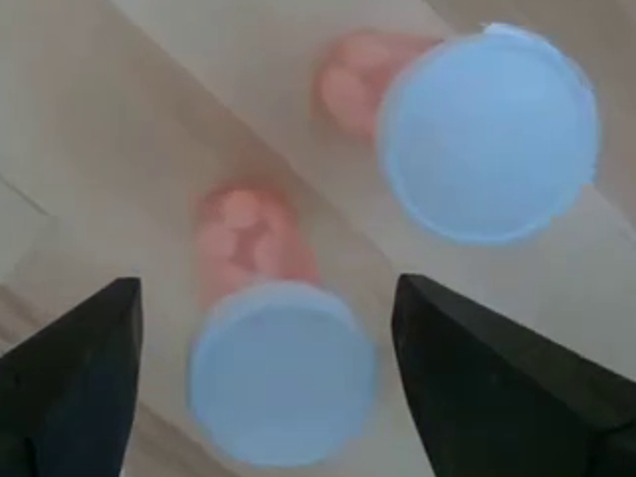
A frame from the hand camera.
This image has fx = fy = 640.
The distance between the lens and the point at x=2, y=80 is 12.5cm.
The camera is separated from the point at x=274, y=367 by 9.0cm.
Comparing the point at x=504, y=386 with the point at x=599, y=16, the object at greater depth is the point at x=599, y=16.
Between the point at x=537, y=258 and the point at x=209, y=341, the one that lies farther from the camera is the point at x=537, y=258.
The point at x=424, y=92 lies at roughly 7.9cm from the camera.
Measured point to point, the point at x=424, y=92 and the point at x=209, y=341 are 4.3cm apart.
